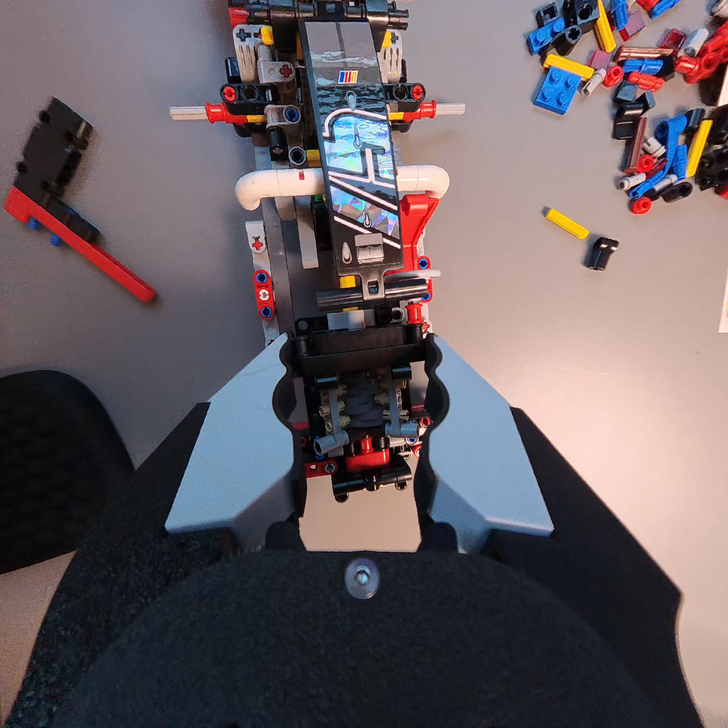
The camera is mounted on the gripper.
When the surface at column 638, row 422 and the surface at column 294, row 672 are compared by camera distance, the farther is the surface at column 638, row 422.
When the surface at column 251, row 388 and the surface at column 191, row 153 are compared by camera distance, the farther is the surface at column 191, row 153.
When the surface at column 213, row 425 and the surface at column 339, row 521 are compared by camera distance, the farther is the surface at column 339, row 521.
